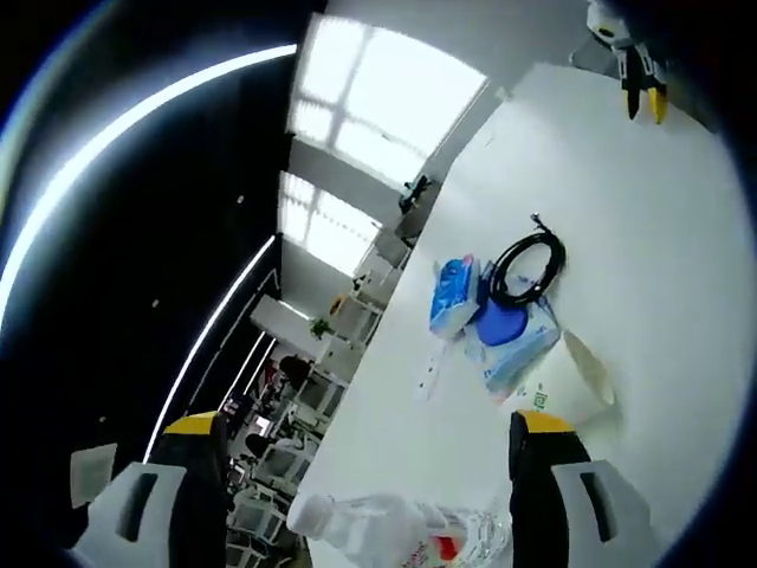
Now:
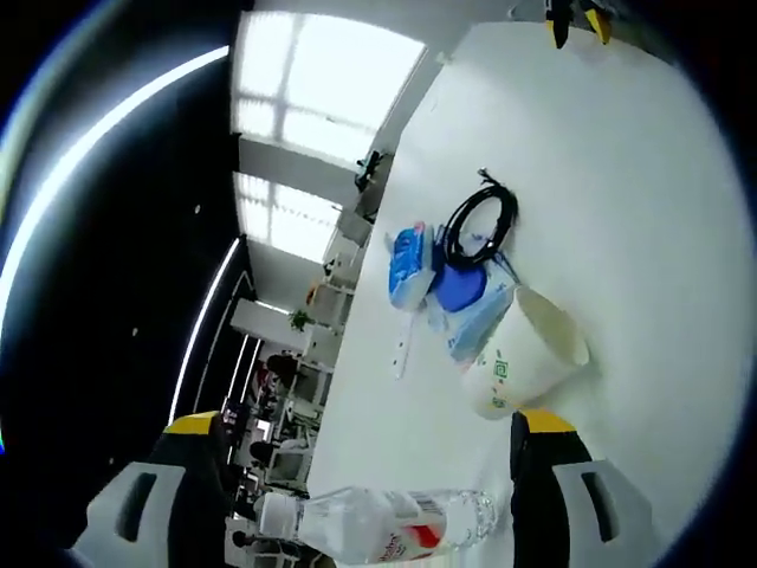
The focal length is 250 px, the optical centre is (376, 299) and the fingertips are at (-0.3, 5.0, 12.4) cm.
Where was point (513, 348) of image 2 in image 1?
[555, 383]
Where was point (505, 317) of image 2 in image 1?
[549, 356]
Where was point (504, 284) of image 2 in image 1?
[545, 327]
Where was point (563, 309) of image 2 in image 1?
[594, 353]
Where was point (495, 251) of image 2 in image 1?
[539, 295]
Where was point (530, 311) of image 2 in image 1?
[574, 352]
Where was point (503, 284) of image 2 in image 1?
[543, 326]
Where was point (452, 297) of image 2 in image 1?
[492, 332]
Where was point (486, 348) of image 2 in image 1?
[528, 381]
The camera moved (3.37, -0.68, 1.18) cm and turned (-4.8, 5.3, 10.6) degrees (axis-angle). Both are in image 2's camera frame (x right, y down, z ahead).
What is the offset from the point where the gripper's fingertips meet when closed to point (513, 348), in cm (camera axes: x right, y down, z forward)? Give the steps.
In image 1: (555, 383)
Lens distortion: too large to triangulate
Depth by eye ≈ 13.5 cm
Right of the camera ≈ 8.5 cm
Down from the camera ≈ 3.0 cm
From the fingertips = (right, down, depth) − fingertips = (8.5, 3.0, 13.5) − (-0.3, 5.0, 12.4) = (8.8, -2.0, 1.1) cm
Between the fingers? no
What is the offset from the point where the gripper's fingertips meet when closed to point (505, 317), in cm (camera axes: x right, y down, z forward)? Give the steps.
In image 1: (549, 356)
Lens distortion: too large to triangulate
Depth by eye ≈ 14.9 cm
Right of the camera ≈ 8.6 cm
Down from the camera ≈ 1.2 cm
From the fingertips = (right, down, depth) − fingertips = (8.6, 1.2, 14.9) − (-0.3, 5.0, 12.4) = (8.9, -3.8, 2.5) cm
Between the fingers? no
